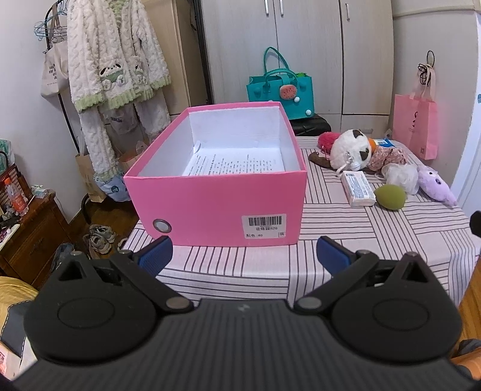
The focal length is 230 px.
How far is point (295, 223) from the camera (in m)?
0.255
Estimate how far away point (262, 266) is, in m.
0.258
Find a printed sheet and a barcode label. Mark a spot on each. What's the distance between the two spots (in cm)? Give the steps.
Printed sheet: pixel (234, 164), depth ≈ 45.6 cm
Barcode label: pixel (264, 226), depth ≈ 25.9 cm
Offset in the image plane ≈ 9.9 cm
Depth offset = 45.6 - 25.9 = 19.7 cm
Straight-line distance = √(offset in the image plane² + depth offset²) = √(9.9² + 19.7²) = 22.0 cm
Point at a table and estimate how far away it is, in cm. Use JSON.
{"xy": [391, 238], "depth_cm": 26.3}
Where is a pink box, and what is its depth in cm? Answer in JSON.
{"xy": [216, 204], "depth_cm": 24.3}
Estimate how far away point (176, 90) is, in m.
1.206
